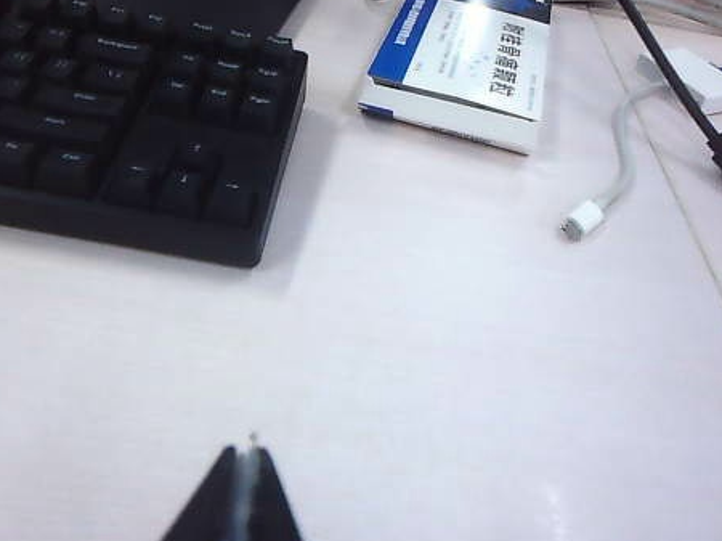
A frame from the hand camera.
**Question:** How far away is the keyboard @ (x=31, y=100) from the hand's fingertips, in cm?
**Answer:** 25.6

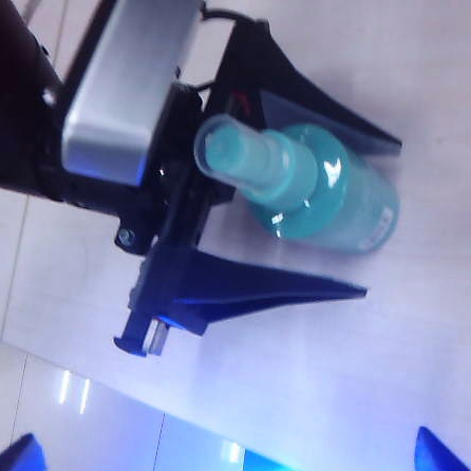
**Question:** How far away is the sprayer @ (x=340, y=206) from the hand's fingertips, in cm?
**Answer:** 10.7

